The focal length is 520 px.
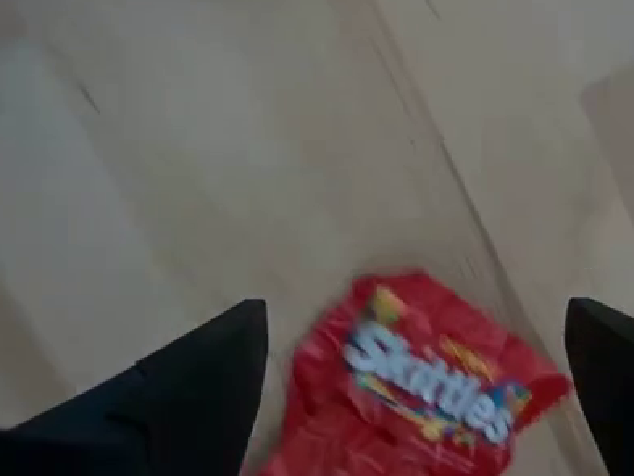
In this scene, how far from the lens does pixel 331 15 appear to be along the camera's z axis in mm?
155

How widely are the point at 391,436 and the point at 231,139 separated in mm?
100

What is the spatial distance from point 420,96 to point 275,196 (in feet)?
0.177

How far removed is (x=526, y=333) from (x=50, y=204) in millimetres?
152

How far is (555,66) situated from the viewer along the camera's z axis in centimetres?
15.9

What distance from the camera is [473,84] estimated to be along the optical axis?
159 mm

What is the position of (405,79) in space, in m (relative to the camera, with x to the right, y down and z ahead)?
(0.027, -0.048, 0.158)

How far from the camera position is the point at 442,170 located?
16.1 centimetres

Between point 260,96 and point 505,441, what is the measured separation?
127 millimetres

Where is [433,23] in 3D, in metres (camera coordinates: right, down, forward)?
(0.036, -0.065, 0.156)

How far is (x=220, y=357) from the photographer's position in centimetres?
8.2

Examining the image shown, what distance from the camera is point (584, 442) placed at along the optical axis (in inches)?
6.82

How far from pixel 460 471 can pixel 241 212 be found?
10.2 centimetres

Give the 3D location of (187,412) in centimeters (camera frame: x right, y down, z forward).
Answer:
(-1.7, 2.3, 7.1)

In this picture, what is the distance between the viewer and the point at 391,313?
15.6cm

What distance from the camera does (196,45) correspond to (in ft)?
0.507

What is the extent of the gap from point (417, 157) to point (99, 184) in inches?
3.74

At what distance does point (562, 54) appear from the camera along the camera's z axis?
159 millimetres
